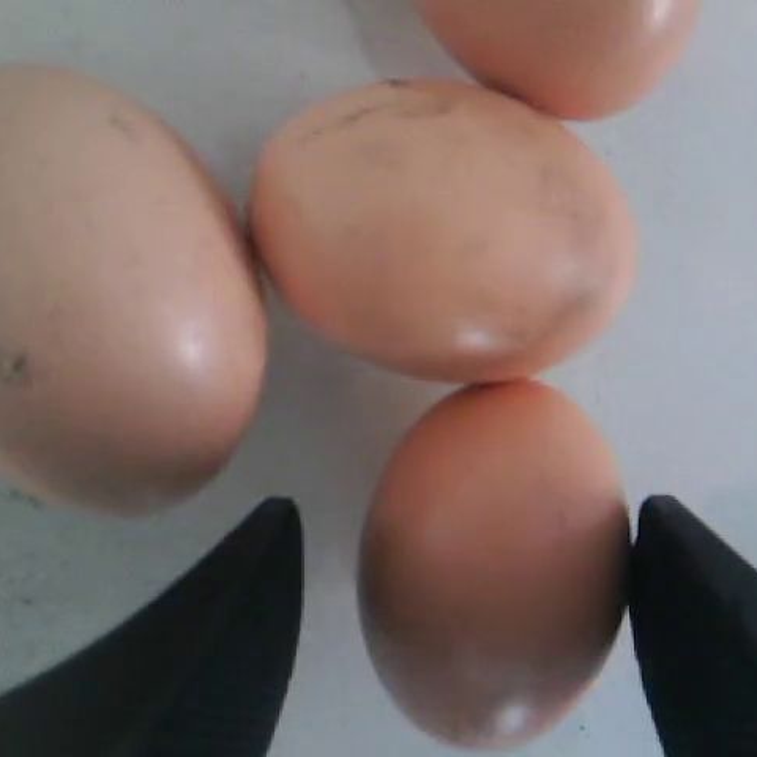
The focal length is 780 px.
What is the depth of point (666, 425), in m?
0.158
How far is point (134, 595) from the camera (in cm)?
13.3
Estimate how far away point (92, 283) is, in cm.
8.4
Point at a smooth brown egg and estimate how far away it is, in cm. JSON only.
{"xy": [439, 227], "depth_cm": 9.3}
